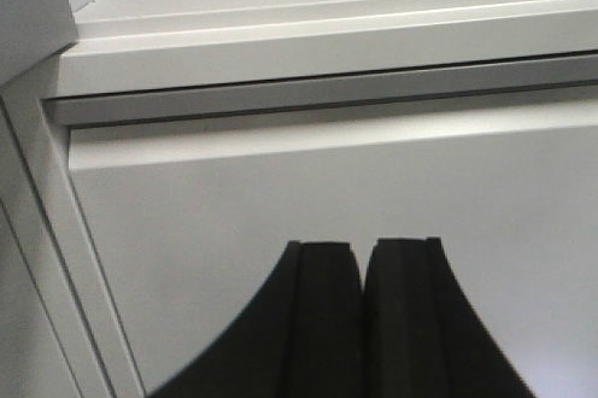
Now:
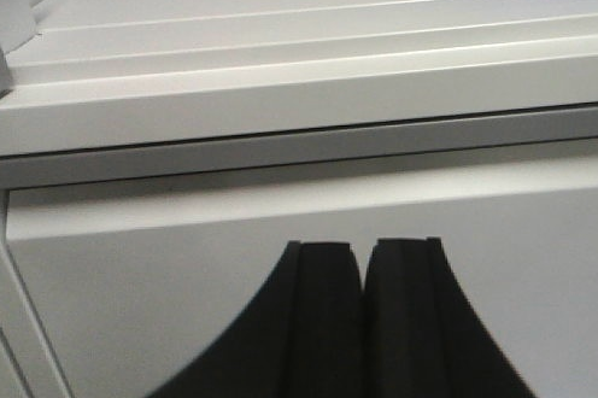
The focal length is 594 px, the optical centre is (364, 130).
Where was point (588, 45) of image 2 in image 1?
[555, 5]
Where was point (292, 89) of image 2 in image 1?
[309, 41]
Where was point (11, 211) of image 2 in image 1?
[73, 145]
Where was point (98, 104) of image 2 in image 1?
[149, 52]
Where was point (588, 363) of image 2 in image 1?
[562, 287]
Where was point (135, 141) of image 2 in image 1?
[179, 84]
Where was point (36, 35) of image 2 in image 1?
[91, 1]
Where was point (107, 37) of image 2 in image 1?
[151, 3]
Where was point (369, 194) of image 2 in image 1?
[372, 133]
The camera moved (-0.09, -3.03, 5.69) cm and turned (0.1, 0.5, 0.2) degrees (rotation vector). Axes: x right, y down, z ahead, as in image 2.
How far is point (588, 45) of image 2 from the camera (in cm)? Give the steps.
Same point in image 1: (555, 5)
Lens distortion: small
Corrected for the turn = (555, 5) rotated by (-0.1, -0.5, -0.2) degrees = (549, 6)
Parallax in x = 549 - 588 = -39 px
Pixels from centre = 549 - 364 = 185 px
Depth = (focal length * move right - pixels from centre * move ahead) / parallax = (594 * (-0.09) - 185 * 5.69) / (-39) = (-53.46 - 1052.65) / (-39) = -1106.11 / (-39) = 28.4 cm
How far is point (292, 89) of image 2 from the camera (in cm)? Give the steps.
Same point in image 1: (309, 41)
Lens distortion: small
Corrected for the turn = (309, 41) rotated by (-0.1, -0.5, -0.2) degrees = (303, 42)
Parallax in y = 42 - 89 = -47 px
Pixels from centre = 42 - 130 = -88 px
Depth = (focal length * move down - pixels from centre * move ahead) / parallax = (594 * (-3.03) - (-88) * 5.69) / (-47) = (-1799.82 - (-500.72)) / (-47) = -1299.1 / (-47) = 27.6 cm
